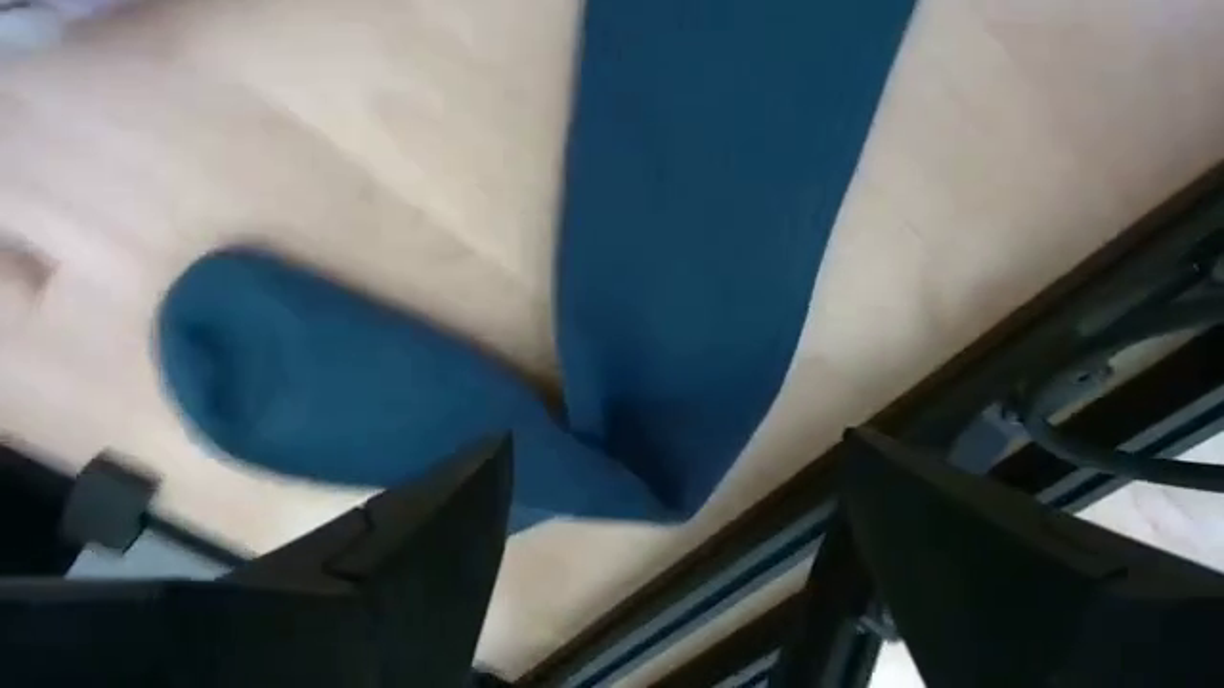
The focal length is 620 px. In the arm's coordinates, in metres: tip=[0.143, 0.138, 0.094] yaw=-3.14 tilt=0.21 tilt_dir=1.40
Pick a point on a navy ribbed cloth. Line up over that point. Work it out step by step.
Navy ribbed cloth: pixel (329, 388)
Spot straight below the gripper: (660, 247)
Error right in the image: about -0.109 m
Error up in the image: about -0.048 m
Image right, in the arm's axes = (cos(yaw), sin(yaw)) = (cos(-3.14), sin(-3.14)) = (-1.000, -0.002)
Image up, in the arm's axes = (-sin(yaw), cos(yaw)) = (0.002, -1.000)
Move = error right * image right + error up * image up = -0.109 * (-1.000, -0.002) + (-0.048) * (0.002, -1.000) = (0.109, 0.048) m
Target = tip + move = (0.143, 0.138) + (0.109, 0.048) = (0.252, 0.186) m
Length of the move = sqrt(0.109^2 + 0.048^2) = 0.119 m
Lined up before moving (within 0.02 m)? 0.119 >= 0.02, so no
